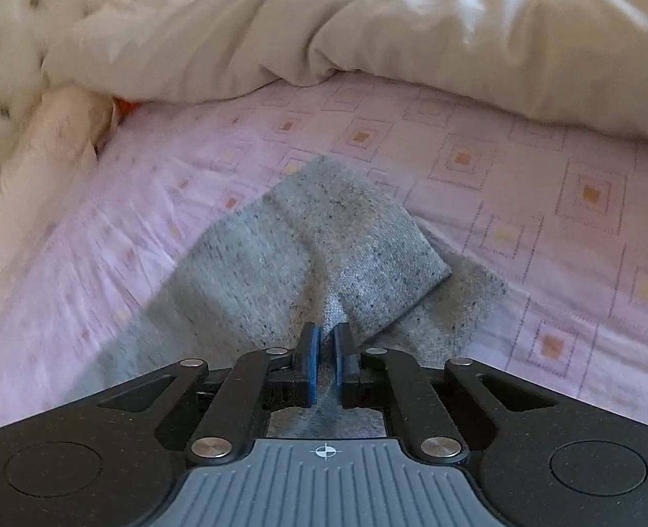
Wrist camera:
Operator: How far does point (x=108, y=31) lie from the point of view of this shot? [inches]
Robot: Approx. 16.9 in
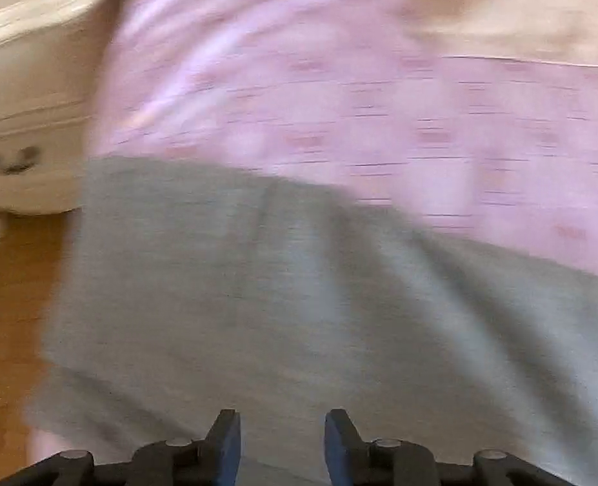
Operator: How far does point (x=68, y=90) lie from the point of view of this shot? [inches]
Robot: Approx. 25.6 in
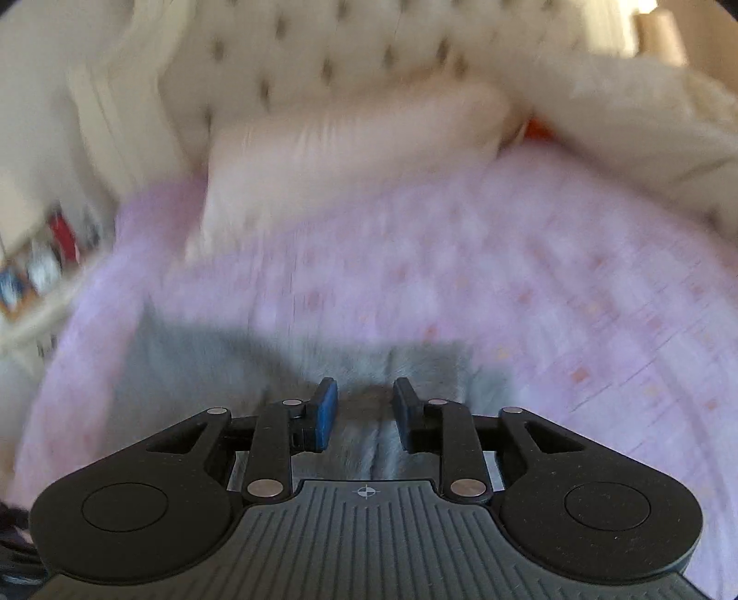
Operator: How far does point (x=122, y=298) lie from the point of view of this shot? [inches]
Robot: Approx. 18.3 in
